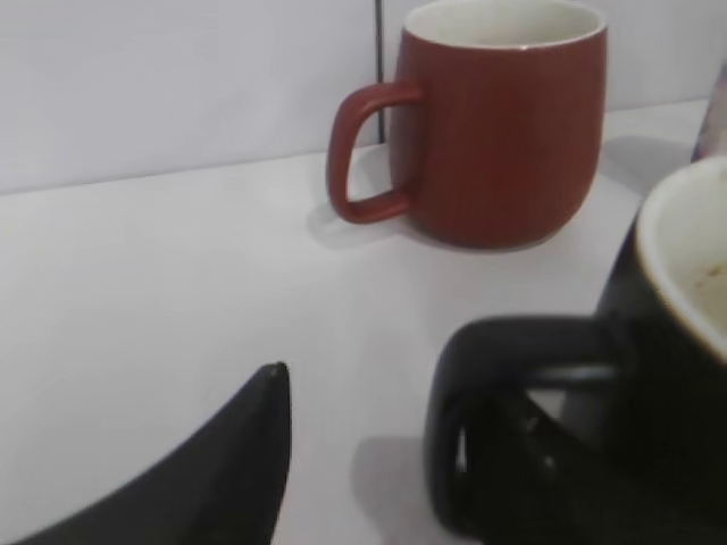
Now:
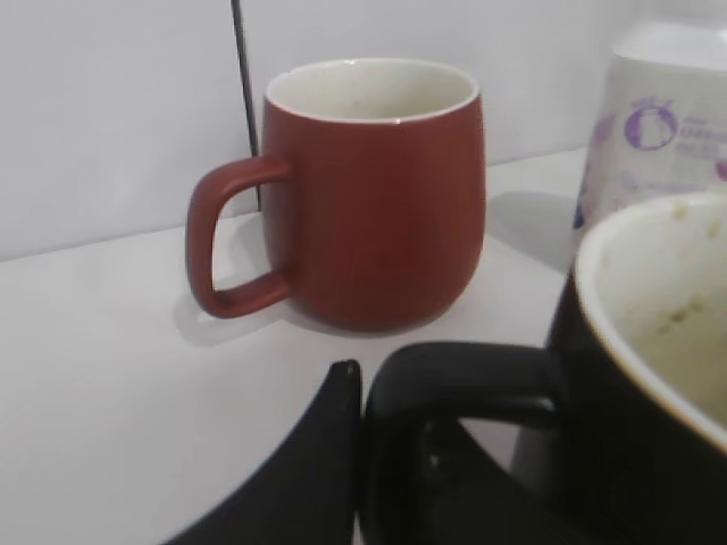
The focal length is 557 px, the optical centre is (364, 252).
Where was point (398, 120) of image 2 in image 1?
[524, 47]
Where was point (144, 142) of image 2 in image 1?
[287, 74]
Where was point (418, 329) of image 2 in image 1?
[524, 250]
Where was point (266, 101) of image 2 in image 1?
[404, 30]
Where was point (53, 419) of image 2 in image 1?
[217, 292]
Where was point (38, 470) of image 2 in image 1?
[208, 326]
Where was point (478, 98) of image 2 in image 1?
[605, 30]
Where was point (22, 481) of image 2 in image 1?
[196, 333]
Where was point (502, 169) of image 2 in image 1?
[622, 115]
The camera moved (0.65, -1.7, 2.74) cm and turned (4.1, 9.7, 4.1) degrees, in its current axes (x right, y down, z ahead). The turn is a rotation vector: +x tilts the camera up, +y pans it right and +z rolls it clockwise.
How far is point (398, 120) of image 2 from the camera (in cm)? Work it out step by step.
Match in image 1: (524, 47)
Lens distortion: small
With the camera's turn undone = (524, 47) rotated by (-4.1, -9.7, -4.1) degrees = (411, 90)
Shift in y = 90 - 120 = -30 px
Pixels from centre = 90 - 252 = -162 px
Depth = (focal length * move down - pixels from centre * move ahead) / shift = (557 * (-1.7) - (-162) * 2.74) / (-30) = (-946.9 - (-443.88)) / (-30) = -503.02 / (-30) = 16.8 cm
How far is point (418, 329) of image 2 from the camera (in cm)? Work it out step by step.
Match in image 1: (524, 250)
Lens distortion: small
With the camera's turn undone = (524, 250) rotated by (-4.1, -9.7, -4.1) degrees = (427, 282)
Shift in y = 282 - 329 = -47 px
Pixels from centre = 282 - 252 = 30 px
Depth = (focal length * move down - pixels from centre * move ahead) / shift = (557 * (-1.7) - 30 * 2.74) / (-47) = (-946.9 - 82.2) / (-47) = -1029.1 / (-47) = 21.9 cm
